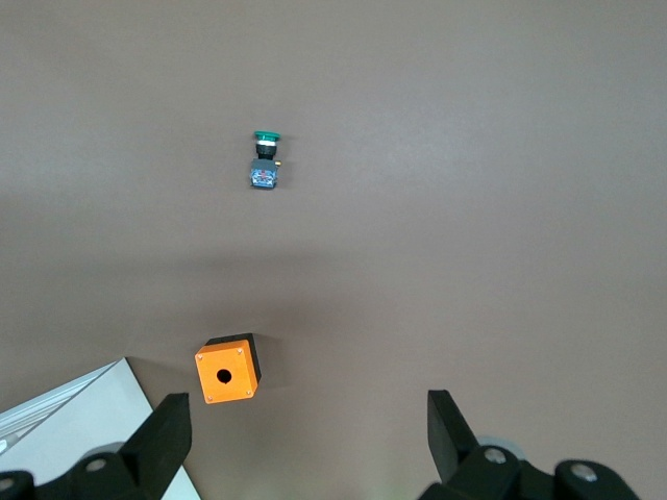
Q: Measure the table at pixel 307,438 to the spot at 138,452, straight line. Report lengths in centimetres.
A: 60.8cm.
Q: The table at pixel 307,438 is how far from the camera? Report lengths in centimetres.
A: 66.6cm.
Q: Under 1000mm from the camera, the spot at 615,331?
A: Yes.
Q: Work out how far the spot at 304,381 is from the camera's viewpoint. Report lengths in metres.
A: 0.650m.
